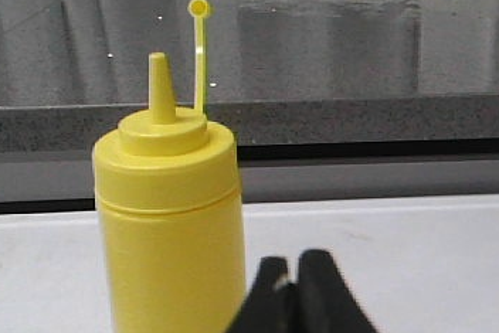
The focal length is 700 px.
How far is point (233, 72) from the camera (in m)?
0.662
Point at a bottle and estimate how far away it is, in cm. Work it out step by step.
Position in the image: (169, 275)
Edges: (100, 224), (239, 207)
Span in the image = sqrt((239 - 100)**2 + (224 - 207)**2) = 140 px
Physical span ~ 5.9 cm
Distance from the camera = focal length * physical span / span in the image = 700 * 5.9 / 140 = 29.5 cm
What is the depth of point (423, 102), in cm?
58.1
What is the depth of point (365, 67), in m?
0.670
